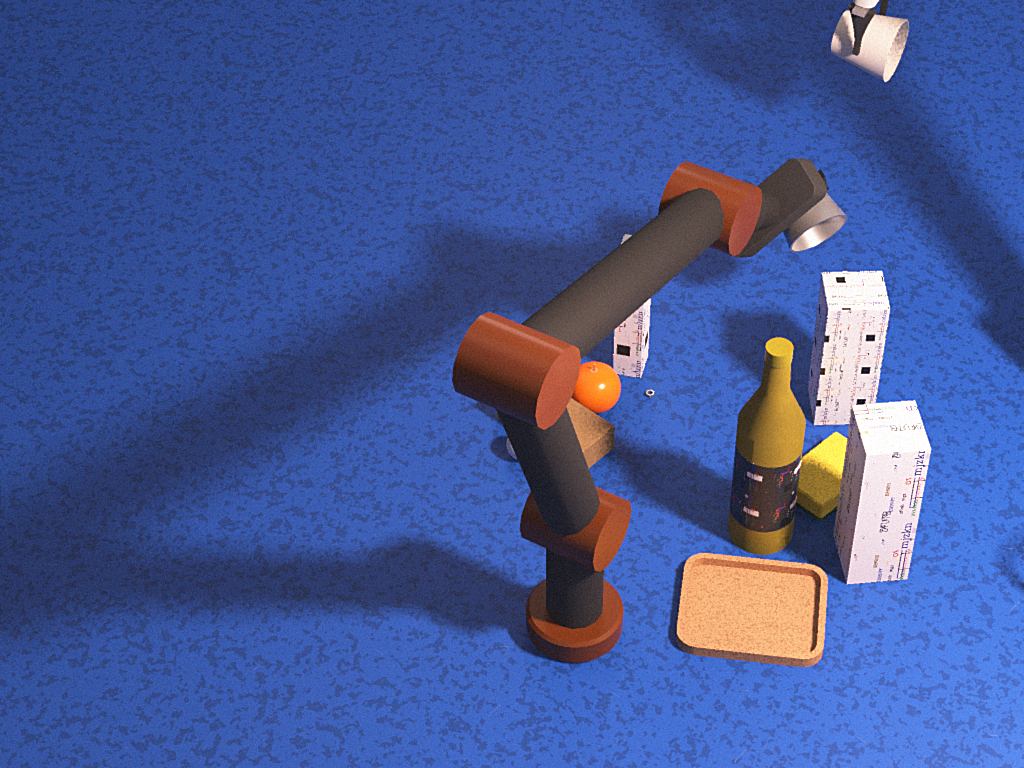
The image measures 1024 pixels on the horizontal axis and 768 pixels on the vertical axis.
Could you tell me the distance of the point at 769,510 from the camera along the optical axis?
2.442 metres

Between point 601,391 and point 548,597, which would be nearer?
point 548,597

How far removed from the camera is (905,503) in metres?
2.372

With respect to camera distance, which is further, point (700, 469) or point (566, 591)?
point (700, 469)

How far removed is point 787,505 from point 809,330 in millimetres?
385

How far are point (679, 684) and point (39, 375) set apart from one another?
931mm

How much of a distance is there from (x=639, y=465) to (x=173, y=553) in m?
0.569

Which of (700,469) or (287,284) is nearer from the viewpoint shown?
(700,469)

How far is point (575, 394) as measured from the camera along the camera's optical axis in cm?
263.1

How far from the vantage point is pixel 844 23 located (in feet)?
8.991

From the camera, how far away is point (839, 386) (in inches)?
102.24

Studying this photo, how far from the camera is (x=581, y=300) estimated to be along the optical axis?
208.6cm

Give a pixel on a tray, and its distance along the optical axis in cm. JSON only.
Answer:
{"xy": [752, 610], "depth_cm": 243.5}

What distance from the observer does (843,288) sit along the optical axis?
2.532 metres

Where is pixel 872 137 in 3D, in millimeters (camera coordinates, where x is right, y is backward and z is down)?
(514, -3045, -351)

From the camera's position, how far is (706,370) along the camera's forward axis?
271.5cm

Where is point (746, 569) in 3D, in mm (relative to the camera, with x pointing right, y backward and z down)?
(272, -2478, 215)

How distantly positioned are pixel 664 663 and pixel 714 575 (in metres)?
0.140

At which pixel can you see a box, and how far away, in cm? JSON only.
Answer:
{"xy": [847, 344], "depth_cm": 254.7}
